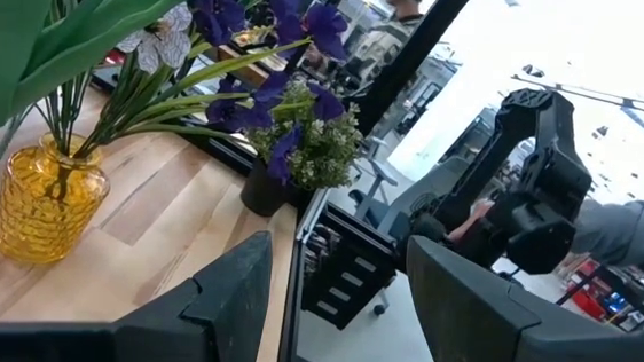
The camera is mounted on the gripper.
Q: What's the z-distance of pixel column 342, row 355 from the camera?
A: 71.9 inches
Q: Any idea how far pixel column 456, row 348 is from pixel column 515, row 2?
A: 212.0 inches
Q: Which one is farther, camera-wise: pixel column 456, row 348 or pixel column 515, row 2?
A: pixel column 515, row 2
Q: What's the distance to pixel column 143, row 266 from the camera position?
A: 14.5 inches
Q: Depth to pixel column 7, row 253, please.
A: 11.1 inches
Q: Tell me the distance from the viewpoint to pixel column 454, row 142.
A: 194.3 inches
